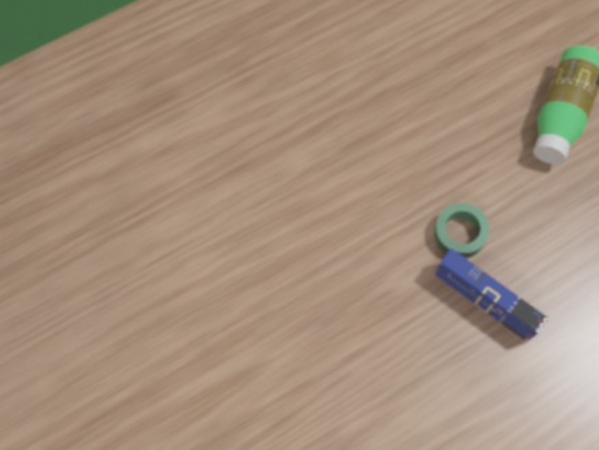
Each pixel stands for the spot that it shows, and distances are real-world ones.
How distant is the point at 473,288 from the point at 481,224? 0.07 m.
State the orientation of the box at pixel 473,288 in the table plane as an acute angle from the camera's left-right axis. 39°.
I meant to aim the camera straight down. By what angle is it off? 21°.
